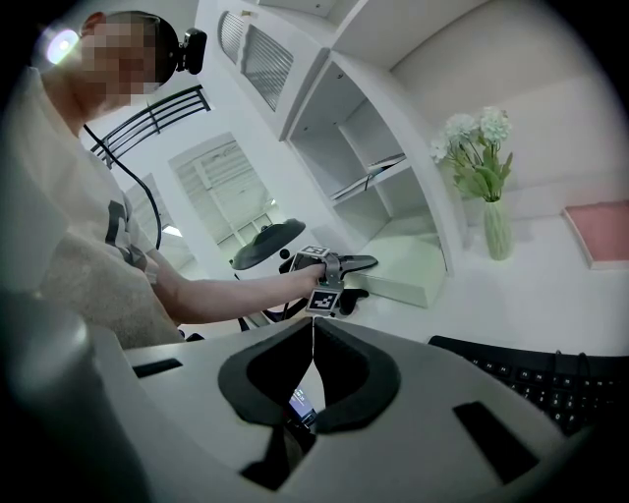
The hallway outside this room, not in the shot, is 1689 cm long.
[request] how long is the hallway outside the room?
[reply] The hallway is 1689 cm long.
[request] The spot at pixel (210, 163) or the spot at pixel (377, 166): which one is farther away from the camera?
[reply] The spot at pixel (210, 163) is farther.
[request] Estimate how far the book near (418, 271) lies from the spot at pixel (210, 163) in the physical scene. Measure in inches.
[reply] It's about 112.7 inches.
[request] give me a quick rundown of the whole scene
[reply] A person in a light T-shirt stands at the left, reaching toward a white desk with a handheld device. The desk has a vase of flowers, a black keyboard and a pinkish-red flat item on it, with white shelving behind. Dark gripper jaws fill the bottom of the view.
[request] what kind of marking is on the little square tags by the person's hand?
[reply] They have a blocky black and white pattern, like fiducial markers.
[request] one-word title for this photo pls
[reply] Workspace
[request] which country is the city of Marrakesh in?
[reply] Marrakesh is in Morocco.
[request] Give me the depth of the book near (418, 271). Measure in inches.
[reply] I'd say 10.0 inches.
